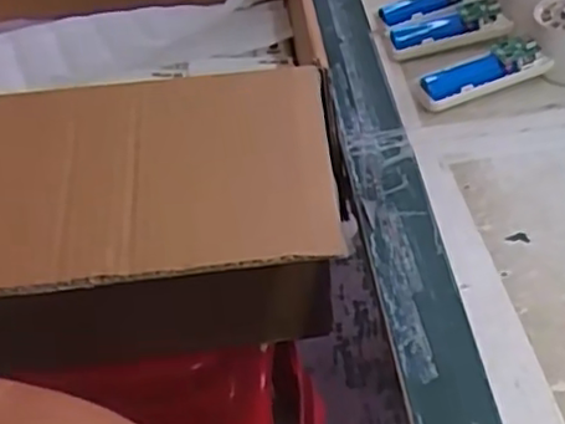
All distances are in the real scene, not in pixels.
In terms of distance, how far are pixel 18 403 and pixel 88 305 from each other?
0.297 metres

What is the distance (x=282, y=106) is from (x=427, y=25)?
8.28 inches

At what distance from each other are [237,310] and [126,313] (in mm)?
92

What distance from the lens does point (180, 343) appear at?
669 millimetres

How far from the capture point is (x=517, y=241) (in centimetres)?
45.9

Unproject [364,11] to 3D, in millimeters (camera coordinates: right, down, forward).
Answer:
(77, -187, 690)

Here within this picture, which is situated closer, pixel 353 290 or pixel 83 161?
pixel 83 161

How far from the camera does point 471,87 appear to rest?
55.6 cm

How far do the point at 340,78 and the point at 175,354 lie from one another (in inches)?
11.16

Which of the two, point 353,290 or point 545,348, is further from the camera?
point 353,290

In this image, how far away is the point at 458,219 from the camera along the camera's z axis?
484 mm

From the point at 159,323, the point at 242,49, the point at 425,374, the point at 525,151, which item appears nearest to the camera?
the point at 425,374

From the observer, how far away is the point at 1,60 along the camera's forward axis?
737 millimetres

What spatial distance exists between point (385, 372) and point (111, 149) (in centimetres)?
87.2

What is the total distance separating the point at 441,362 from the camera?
40.4 cm

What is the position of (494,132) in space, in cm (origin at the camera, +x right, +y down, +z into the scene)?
(15.7, -5.9, 54.5)

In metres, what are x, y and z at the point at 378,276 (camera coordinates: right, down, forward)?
(0.058, 0.039, 0.453)

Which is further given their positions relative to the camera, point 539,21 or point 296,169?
point 539,21

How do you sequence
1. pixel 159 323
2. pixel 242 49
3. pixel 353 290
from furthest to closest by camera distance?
pixel 353 290
pixel 242 49
pixel 159 323

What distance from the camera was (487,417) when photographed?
377mm

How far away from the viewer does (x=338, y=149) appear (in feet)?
1.788

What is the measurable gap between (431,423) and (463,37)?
1.141 feet

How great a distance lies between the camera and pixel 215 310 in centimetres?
63.9
